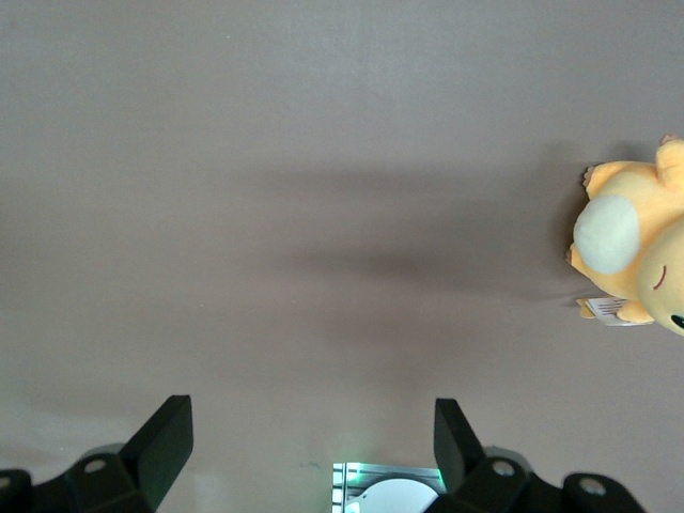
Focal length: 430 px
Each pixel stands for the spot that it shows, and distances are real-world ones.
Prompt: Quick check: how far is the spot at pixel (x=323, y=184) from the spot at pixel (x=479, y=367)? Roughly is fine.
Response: It's about 34 cm.

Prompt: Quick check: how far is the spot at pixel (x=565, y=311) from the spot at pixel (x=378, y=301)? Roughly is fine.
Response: It's about 25 cm.

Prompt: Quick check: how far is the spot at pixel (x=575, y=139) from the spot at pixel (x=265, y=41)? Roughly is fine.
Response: It's about 36 cm.

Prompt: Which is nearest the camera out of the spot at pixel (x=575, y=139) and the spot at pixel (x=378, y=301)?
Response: The spot at pixel (x=575, y=139) sits closer.

